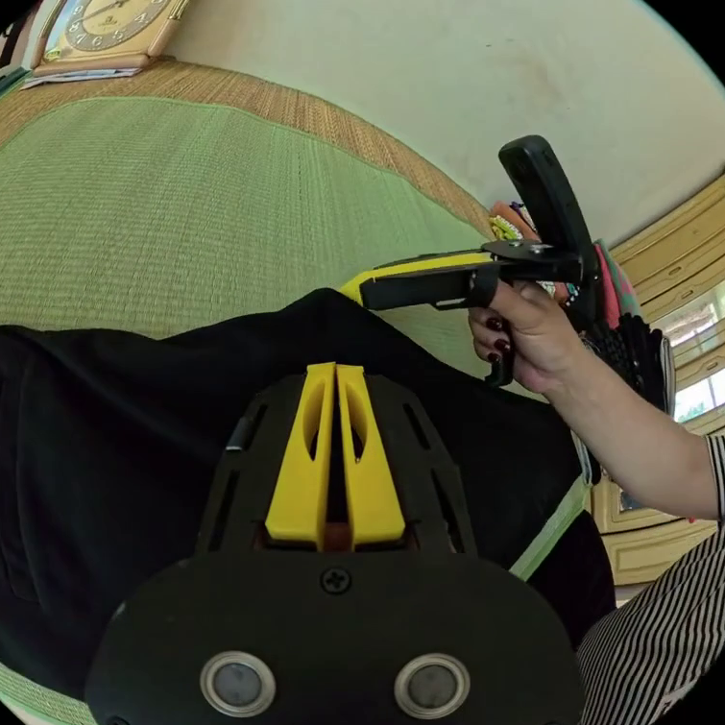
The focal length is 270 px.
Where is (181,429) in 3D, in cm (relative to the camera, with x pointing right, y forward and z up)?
(-10.7, 13.5, -3.9)

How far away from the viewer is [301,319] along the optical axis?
8.22 inches

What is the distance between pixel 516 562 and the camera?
28.5 cm

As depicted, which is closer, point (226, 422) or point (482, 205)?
point (226, 422)

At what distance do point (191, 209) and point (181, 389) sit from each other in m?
0.198

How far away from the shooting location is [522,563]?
0.294 metres

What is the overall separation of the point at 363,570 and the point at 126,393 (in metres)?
0.161

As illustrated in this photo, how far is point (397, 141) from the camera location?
65.2cm

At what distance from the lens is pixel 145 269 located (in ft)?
0.566

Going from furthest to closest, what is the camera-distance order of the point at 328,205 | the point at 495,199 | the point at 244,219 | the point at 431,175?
the point at 495,199 > the point at 431,175 > the point at 328,205 > the point at 244,219

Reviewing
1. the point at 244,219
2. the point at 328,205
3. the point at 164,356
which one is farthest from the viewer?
the point at 328,205

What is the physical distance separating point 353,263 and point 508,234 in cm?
76.4

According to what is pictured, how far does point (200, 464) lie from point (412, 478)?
0.128 meters

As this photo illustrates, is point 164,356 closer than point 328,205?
Yes

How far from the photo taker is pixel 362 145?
1.668 feet

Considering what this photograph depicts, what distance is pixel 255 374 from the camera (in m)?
0.173

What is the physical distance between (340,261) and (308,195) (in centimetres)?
11.9

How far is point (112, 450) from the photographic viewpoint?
0.105 meters

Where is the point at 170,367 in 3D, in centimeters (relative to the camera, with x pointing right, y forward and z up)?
(-12.0, 14.3, -0.2)

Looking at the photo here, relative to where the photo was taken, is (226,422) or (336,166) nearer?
(226,422)

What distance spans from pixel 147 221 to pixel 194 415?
0.200 m

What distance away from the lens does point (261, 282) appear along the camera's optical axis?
235mm

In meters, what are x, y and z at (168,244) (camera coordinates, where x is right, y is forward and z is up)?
(-0.172, 0.191, 0.110)
